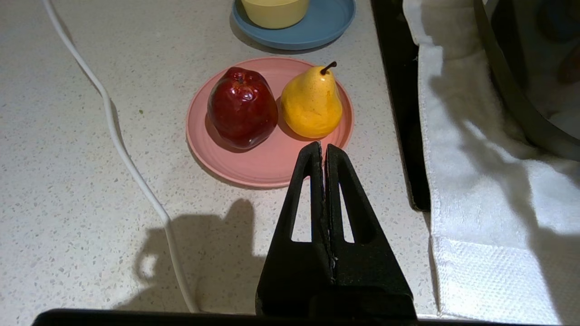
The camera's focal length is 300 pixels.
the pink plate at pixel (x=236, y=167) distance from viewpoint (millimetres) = 331
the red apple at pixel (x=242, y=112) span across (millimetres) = 74
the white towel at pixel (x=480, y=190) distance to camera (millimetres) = 315
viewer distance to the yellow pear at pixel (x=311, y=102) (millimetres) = 303
